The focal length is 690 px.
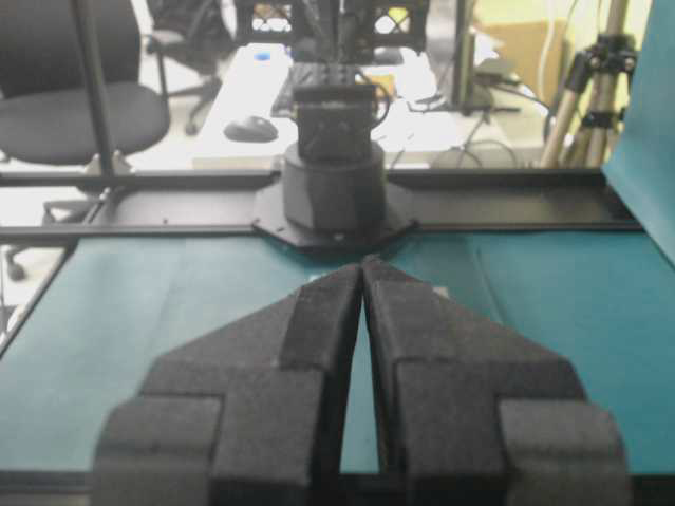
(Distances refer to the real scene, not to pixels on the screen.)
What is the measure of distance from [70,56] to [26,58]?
118 millimetres

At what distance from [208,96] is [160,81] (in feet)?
1.11

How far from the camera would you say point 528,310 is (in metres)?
0.68

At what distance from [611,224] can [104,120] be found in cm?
65.3

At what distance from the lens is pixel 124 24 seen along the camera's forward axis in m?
1.93

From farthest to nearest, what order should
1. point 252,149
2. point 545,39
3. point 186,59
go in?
point 186,59 → point 545,39 → point 252,149

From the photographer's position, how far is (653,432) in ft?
1.76

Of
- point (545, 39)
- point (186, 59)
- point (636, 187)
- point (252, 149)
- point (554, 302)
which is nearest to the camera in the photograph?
point (554, 302)

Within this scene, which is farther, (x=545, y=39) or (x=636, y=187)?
(x=545, y=39)

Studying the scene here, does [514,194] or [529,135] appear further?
[529,135]

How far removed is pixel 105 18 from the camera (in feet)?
6.18

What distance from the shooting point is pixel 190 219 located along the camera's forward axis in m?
0.83

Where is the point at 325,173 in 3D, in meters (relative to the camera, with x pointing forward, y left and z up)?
(0.712, 0.012, 0.082)

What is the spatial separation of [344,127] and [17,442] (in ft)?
1.33

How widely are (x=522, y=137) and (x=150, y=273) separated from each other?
1.15 metres

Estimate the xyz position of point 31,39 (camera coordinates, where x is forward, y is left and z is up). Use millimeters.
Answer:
(1923, 857, 597)

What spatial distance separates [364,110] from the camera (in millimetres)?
677

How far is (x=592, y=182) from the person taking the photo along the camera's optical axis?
96.4 centimetres

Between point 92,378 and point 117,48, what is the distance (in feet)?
5.23

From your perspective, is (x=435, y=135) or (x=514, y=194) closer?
(x=514, y=194)

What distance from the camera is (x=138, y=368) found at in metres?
0.58

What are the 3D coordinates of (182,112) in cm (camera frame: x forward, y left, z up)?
(321.3, 72.5, 65.6)

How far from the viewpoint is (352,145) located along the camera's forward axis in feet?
2.31
